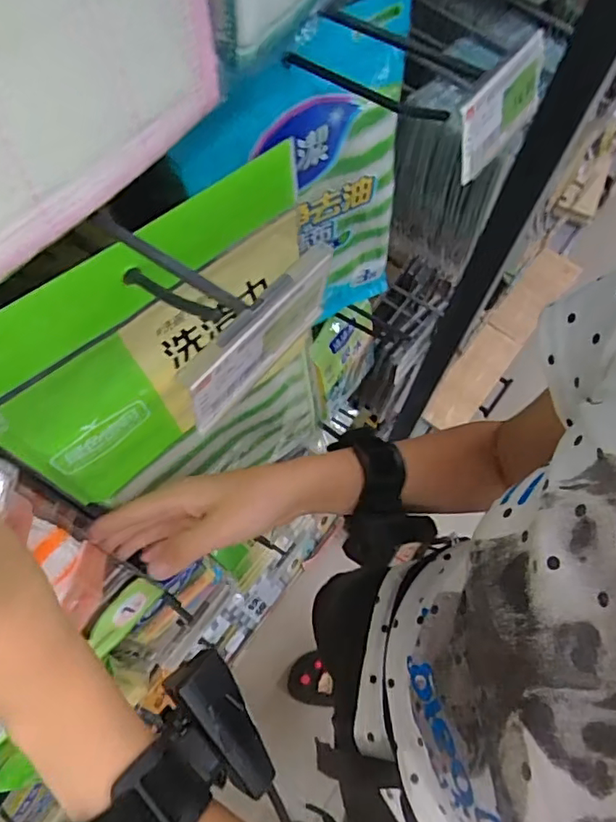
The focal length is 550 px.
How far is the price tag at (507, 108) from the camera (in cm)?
28.7
